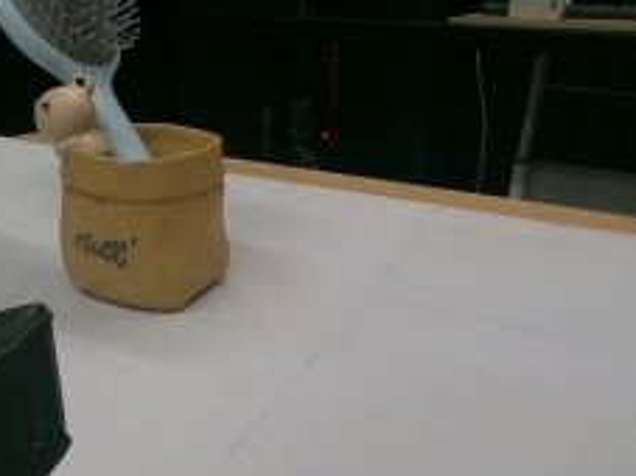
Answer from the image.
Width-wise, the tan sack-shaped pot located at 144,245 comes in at 7.7cm.
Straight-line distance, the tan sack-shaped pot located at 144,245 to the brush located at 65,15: 12.1cm.
